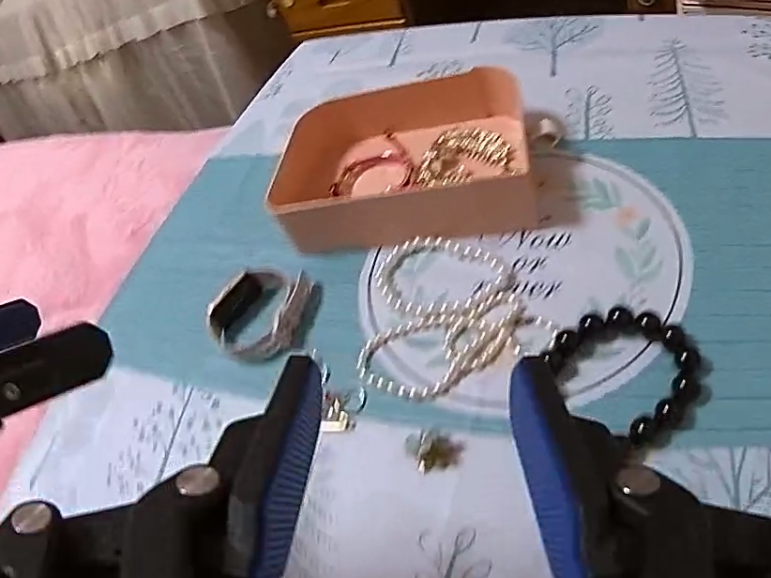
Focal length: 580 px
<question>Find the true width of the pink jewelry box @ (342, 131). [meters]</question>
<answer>0.186 meters</answer>
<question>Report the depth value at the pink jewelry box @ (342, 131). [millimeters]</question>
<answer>466 millimeters</answer>
